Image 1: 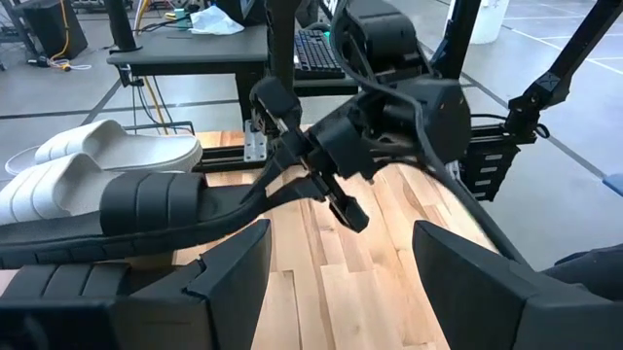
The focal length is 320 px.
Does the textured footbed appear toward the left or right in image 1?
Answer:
left
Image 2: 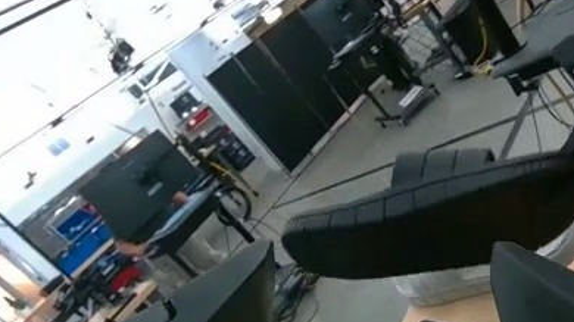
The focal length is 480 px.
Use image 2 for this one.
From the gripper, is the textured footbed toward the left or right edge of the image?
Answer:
right
